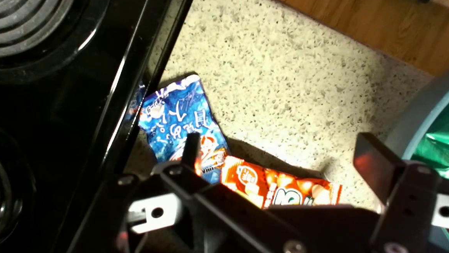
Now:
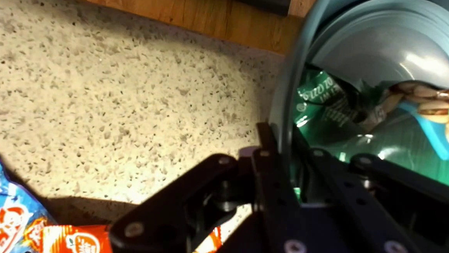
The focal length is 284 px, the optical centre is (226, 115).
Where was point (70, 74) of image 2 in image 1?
[264, 58]
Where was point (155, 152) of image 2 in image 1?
[304, 127]
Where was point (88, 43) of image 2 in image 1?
[282, 38]
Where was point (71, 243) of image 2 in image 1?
[239, 171]
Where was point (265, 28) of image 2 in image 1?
[396, 11]
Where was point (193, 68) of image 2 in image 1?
[353, 73]
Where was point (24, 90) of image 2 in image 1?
[233, 63]
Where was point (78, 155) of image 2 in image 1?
[253, 115]
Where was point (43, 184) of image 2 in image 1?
[227, 127]
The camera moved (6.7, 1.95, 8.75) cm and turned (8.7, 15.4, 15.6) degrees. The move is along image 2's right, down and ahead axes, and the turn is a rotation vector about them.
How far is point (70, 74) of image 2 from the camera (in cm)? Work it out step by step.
In image 1: (264, 58)
Lens distortion: small
With the camera's turn undone = (264, 58) rotated by (-8.7, -15.4, -15.6) degrees = (177, 104)
Parallax in x = 177 - 70 = 107 px
Pixels from centre = 177 - 226 = -49 px
Depth = (focal length × move right - pixels from centre × move ahead) / parallax = (284 × 6.7 - (-49) × 8.75) / 107 = (1902.8 - (-428.75)) / 107 = 2331.55 / 107 = 21.8 cm
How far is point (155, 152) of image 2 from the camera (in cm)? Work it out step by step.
In image 1: (304, 127)
Lens distortion: small
With the camera's turn undone = (304, 127) rotated by (-8.7, -15.4, -15.6) degrees = (233, 158)
Parallax in x = 233 - 155 = 78 px
Pixels from centre = 233 - 226 = 7 px
Depth = (focal length × move right - pixels from centre × move ahead) / parallax = (284 × 6.7 - 7 × 8.75) / 78 = (1902.8 - 61.25) / 78 = 1841.55 / 78 = 23.6 cm
